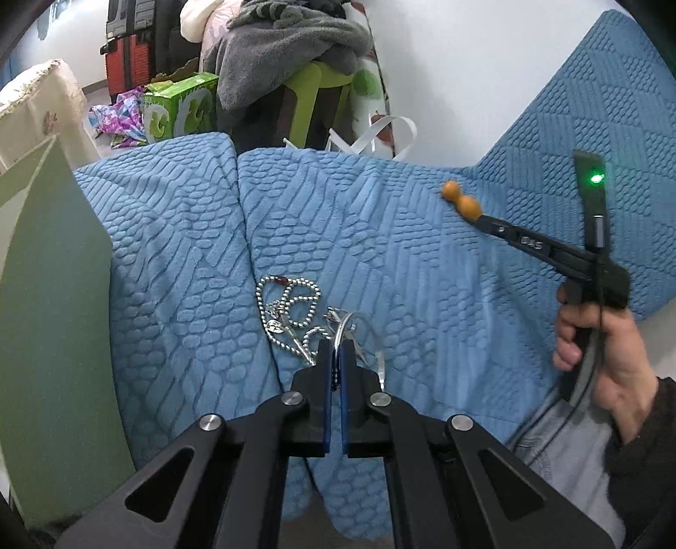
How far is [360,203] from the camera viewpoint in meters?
0.251

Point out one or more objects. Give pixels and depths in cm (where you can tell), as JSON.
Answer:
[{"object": "green box", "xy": [50, 297]}, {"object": "bead chain", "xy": [291, 304]}, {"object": "blue sofa cover", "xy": [175, 263], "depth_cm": 16.3}, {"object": "silver ring", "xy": [359, 340]}]

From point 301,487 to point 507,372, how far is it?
8.44 inches

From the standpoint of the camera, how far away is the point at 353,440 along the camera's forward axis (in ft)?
0.208

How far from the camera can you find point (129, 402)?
11.0cm

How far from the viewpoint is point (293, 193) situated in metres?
0.228

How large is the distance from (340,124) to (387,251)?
59.9 cm

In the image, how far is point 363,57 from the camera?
536mm

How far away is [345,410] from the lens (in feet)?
0.247

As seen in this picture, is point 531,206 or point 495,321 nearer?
point 495,321

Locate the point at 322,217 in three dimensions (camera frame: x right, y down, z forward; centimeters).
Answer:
(-1.3, -5.0, 22.6)

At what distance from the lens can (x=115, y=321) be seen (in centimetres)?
13.0

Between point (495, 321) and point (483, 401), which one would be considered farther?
point (495, 321)

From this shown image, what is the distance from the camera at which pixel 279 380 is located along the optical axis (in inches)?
5.93

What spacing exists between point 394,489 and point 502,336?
24.6cm

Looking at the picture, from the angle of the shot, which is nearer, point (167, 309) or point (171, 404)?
point (171, 404)

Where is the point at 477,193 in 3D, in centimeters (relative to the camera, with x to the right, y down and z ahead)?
(22.4, -13.2, 37.0)
